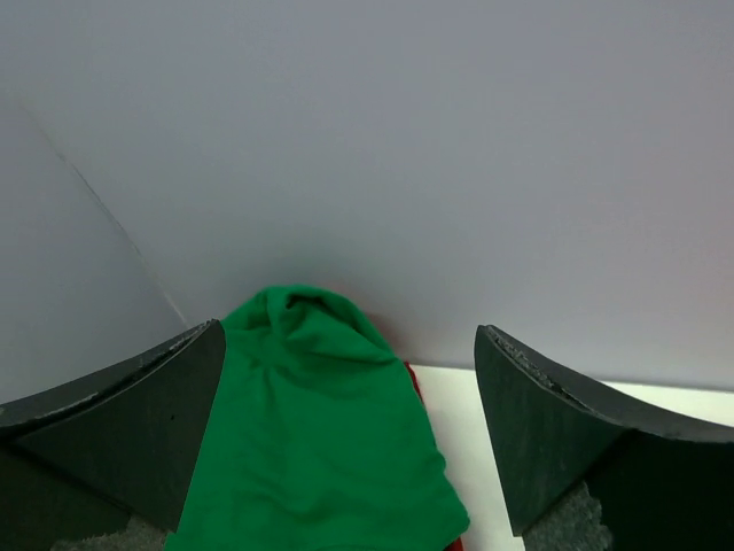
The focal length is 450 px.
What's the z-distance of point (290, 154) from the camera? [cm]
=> 28.9 cm, roughly.
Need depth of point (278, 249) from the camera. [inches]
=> Point (278, 249) sits about 14.2 in away.
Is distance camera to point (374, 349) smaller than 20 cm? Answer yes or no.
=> No.
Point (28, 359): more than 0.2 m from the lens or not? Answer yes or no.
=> Yes.
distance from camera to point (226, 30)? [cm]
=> It's 24.4 cm away.
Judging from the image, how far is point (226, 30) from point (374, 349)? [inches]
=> 8.5 in
